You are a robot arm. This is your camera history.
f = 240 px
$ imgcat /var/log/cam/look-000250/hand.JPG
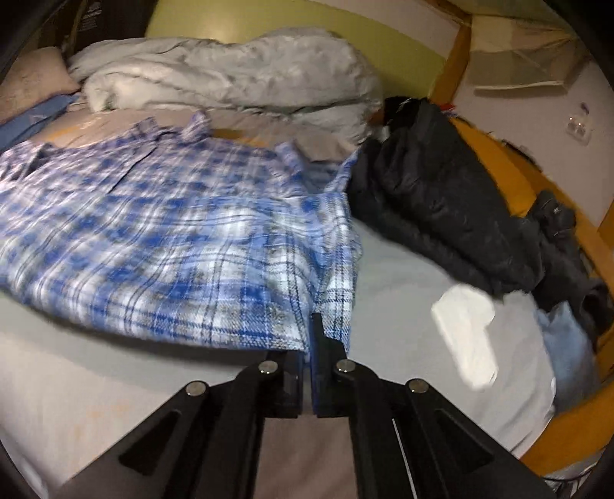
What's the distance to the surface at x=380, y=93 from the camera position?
603 millimetres
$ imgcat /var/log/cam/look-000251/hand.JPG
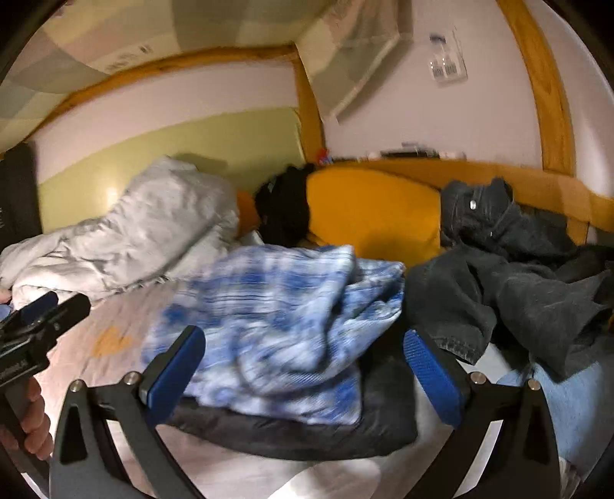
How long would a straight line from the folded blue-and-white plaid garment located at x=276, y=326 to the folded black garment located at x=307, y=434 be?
95 millimetres
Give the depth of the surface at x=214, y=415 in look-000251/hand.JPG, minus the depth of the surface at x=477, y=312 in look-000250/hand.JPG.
-41 millimetres
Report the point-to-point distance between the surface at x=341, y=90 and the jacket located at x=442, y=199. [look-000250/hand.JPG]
533 millimetres
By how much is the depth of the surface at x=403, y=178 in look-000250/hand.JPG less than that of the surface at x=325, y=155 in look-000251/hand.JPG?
811 millimetres
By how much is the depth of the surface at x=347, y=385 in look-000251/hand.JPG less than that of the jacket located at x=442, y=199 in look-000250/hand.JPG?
80 millimetres
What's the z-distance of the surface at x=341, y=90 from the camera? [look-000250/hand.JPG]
548 millimetres
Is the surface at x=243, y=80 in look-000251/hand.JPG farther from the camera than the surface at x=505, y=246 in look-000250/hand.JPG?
Yep
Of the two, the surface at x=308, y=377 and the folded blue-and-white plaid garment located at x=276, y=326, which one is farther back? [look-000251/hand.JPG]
The folded blue-and-white plaid garment located at x=276, y=326
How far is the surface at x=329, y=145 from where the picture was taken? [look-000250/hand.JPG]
522 millimetres
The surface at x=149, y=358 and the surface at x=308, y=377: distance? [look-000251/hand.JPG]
141 millimetres
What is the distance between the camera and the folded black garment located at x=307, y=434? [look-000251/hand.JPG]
148 millimetres
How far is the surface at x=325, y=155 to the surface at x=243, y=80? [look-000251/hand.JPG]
554 millimetres
